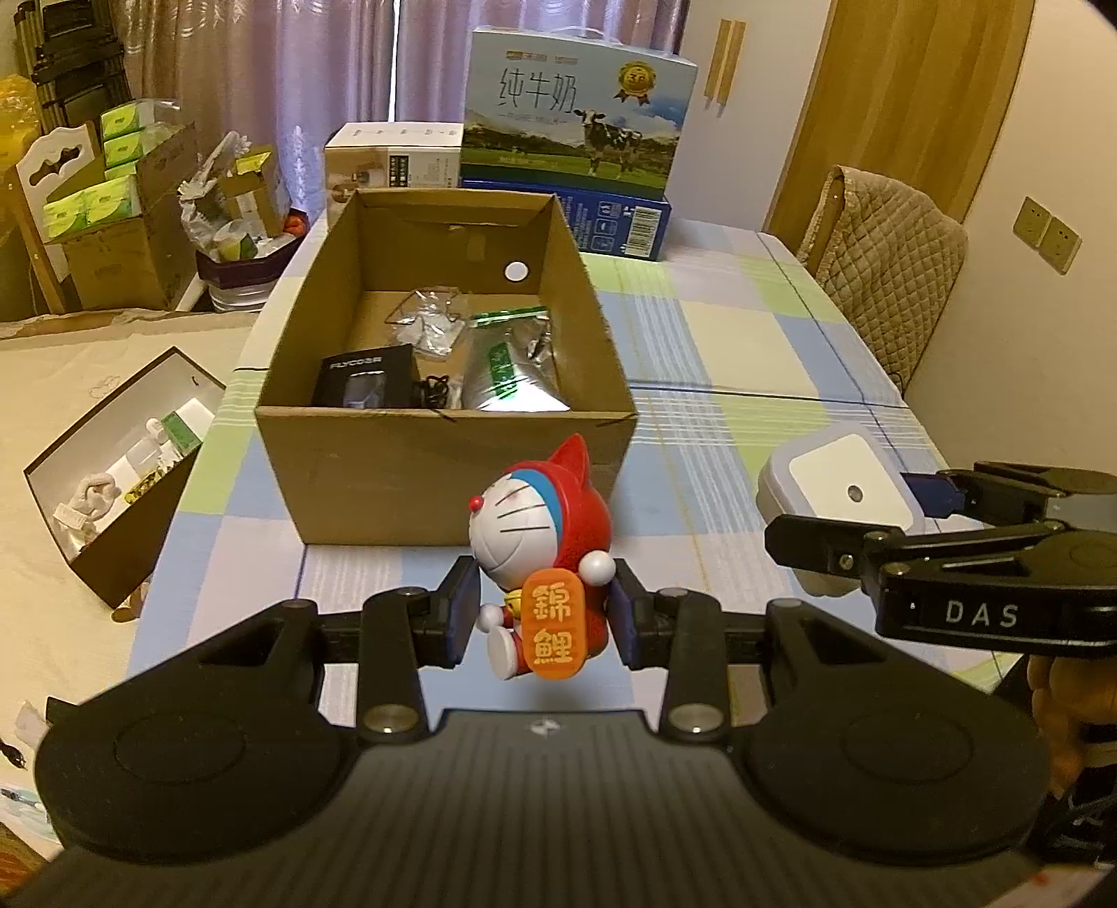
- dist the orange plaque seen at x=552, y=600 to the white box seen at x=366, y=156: 24 inches
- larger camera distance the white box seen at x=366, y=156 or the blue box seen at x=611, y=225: The blue box
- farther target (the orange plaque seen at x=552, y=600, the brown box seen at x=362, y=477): The brown box
